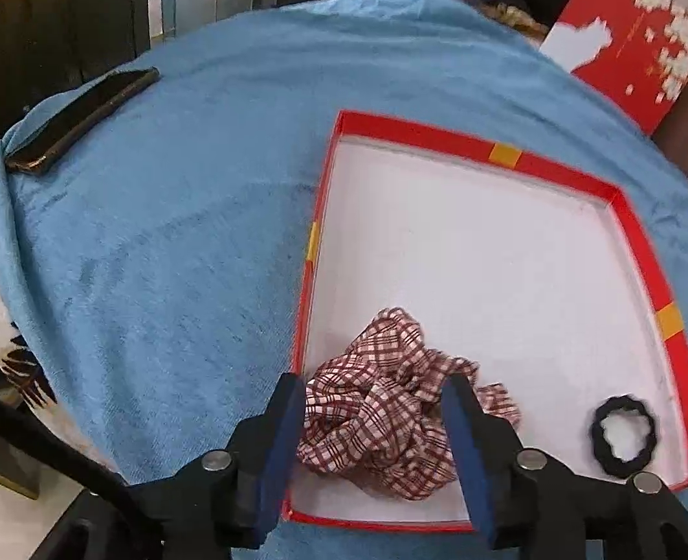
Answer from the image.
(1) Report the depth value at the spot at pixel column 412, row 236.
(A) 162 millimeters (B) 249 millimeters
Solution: (B) 249 millimeters
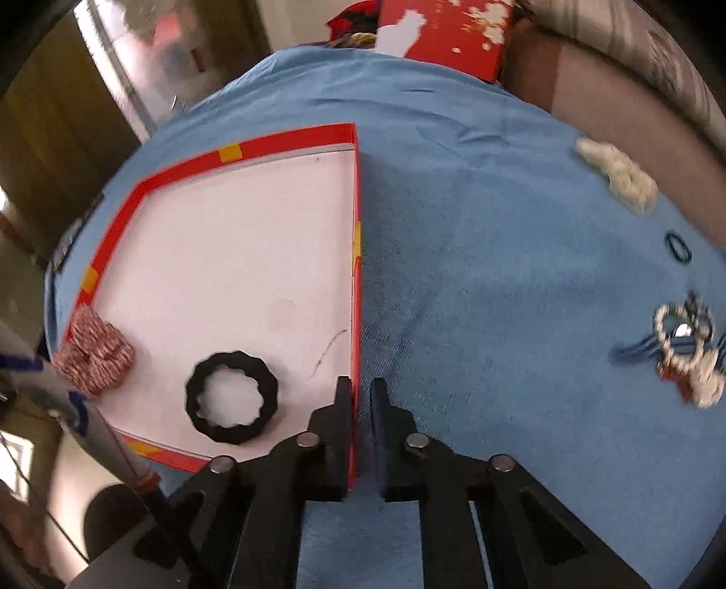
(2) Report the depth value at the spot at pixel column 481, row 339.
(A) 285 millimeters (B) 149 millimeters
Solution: (B) 149 millimeters
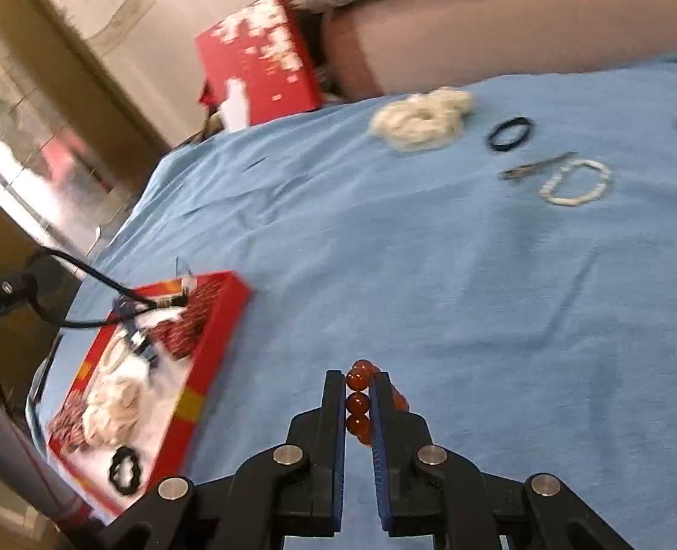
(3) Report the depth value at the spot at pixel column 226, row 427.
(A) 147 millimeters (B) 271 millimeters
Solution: (B) 271 millimeters
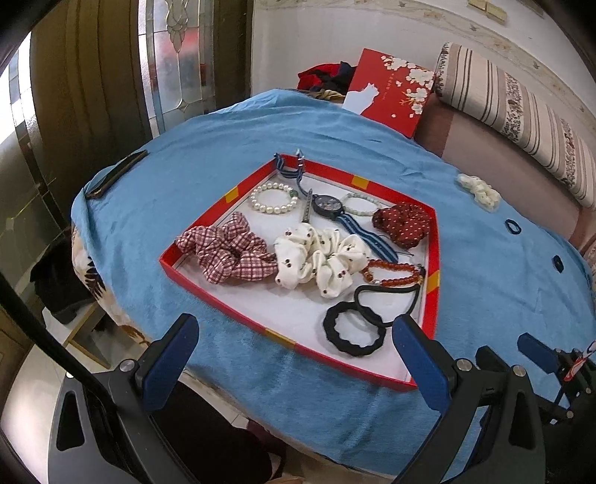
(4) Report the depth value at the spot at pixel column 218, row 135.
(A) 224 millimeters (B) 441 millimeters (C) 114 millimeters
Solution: (B) 441 millimeters
